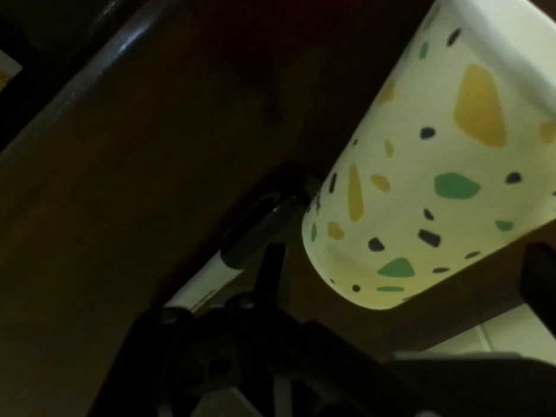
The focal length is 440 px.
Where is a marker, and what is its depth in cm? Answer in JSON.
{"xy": [257, 229], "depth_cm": 20.5}
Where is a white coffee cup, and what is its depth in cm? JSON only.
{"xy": [447, 150], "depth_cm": 11.9}
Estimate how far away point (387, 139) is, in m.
0.13
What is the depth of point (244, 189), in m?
0.21
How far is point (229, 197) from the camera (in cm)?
21.0
